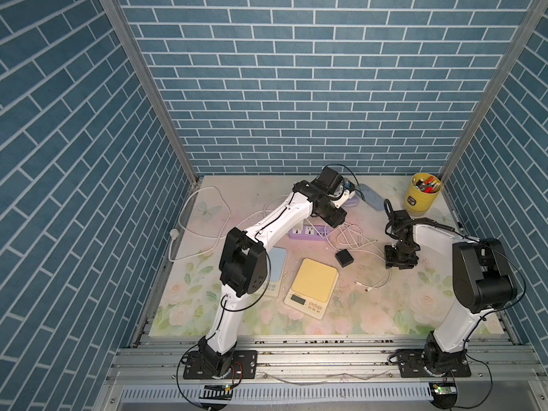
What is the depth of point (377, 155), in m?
1.17
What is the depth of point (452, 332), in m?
0.59
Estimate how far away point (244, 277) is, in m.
0.55
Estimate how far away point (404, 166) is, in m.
1.23
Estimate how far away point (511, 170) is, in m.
0.86
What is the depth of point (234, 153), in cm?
116.5
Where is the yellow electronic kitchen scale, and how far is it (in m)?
(309, 293), 0.862 m
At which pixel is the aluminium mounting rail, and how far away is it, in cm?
(322, 356), 78.0 cm
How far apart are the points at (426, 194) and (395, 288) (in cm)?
36.7
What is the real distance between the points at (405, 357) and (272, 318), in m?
0.41
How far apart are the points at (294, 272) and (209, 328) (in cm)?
31.7
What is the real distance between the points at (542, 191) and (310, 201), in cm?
67.0
